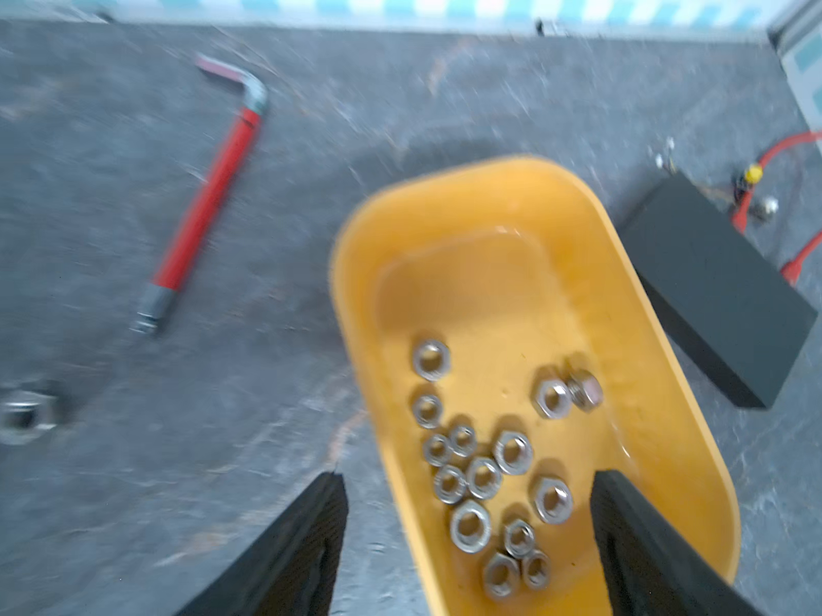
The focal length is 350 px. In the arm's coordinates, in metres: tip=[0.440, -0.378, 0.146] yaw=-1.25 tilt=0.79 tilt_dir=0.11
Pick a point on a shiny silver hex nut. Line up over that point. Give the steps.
Shiny silver hex nut: at (469, 516)
Where the gripper would land: (419, 450)
Gap right in the picture ≈ 0.032 m
Gap up in the picture ≈ -0.036 m
Picture right, in the arm's axes = (cos(yaw), sin(yaw)) = (cos(-1.25), sin(-1.25)) = (0.315, -0.949)
Picture up, in the arm's axes = (-sin(yaw), cos(yaw)) = (0.949, 0.315)
Move = gap right · picture right + gap up · picture up = 0.032 · (0.315, -0.949) + (-0.036) · (0.949, 0.315) = (-0.024, -0.042) m
Goal = tip + move = (0.440, -0.378) + (-0.024, -0.042) = (0.416, -0.420) m
Length of the move = √((-0.024)² + (-0.042)²) = 0.048 m
Already lined up (within 0.02 m)? 0.048 ≥ 0.02, so no
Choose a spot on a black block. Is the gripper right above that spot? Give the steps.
Black block: at (733, 313)
Where the gripper would land: (419, 450)
Gap right in the picture ≈ 0.236 m
Gap up in the picture ≈ 0.088 m
Picture right, in the arm's axes = (cos(yaw), sin(yaw)) = (cos(-1.25), sin(-1.25)) = (0.315, -0.949)
Picture up, in the arm's axes = (-sin(yaw), cos(yaw)) = (0.949, 0.315)
Move = gap right · picture right + gap up · picture up = 0.236 · (0.315, -0.949) + 0.088 · (0.949, 0.315) = (0.158, -0.196) m
Goal = tip + move = (0.440, -0.378) + (0.158, -0.196) = (0.598, -0.574) m
Length of the move = √(0.158² + (-0.196)²) = 0.252 m
Lined up (within 0.02 m)? 0.252 ≥ 0.02, so no
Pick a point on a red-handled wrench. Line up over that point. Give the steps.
Red-handled wrench: at (165, 285)
Where the gripper would land: (419, 450)
Gap right in the picture ≈ -0.155 m
Gap up in the picture ≈ 0.091 m
Picture right, in the arm's axes = (cos(yaw), sin(yaw)) = (cos(-1.25), sin(-1.25)) = (0.315, -0.949)
Picture up, in the arm's axes = (-sin(yaw), cos(yaw)) = (0.949, 0.315)
Move = gap right · picture right + gap up · picture up = -0.155 · (0.315, -0.949) + 0.091 · (0.949, 0.315) = (0.038, 0.176) m
Goal = tip + move = (0.440, -0.378) + (0.038, 0.176) = (0.478, -0.202) m
Length of the move = √(0.038² + 0.176²) = 0.180 m
Already lined up (within 0.02 m)? 0.180 ≥ 0.02, so no
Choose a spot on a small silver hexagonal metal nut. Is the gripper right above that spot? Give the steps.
Small silver hexagonal metal nut: at (552, 493)
Where the gripper would land: (419, 450)
Gap right in the picture ≈ 0.087 m
Gap up in the picture ≈ -0.026 m
Picture right, in the arm's axes = (cos(yaw), sin(yaw)) = (cos(-1.25), sin(-1.25)) = (0.315, -0.949)
Picture up, in the arm's axes = (-sin(yaw), cos(yaw)) = (0.949, 0.315)
Move = gap right · picture right + gap up · picture up = 0.087 · (0.315, -0.949) + (-0.026) · (0.949, 0.315) = (0.003, -0.091) m
Goal = tip + move = (0.440, -0.378) + (0.003, -0.091) = (0.443, -0.469) m
Length of the move = √(0.003² + (-0.091)²) = 0.091 m
Lined up (within 0.02 m)? 0.091 ≥ 0.02, so no
